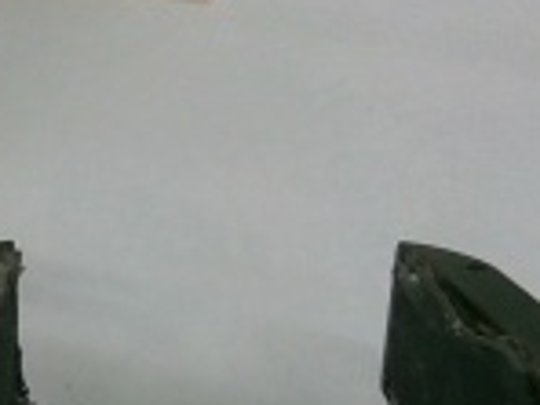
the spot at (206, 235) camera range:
0.171 m
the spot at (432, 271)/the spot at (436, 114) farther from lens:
the spot at (436, 114)
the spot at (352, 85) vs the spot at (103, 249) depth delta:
0.042 m
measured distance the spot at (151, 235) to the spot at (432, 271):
0.087 m
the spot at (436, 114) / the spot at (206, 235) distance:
0.068 m
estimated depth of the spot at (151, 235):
0.170 m
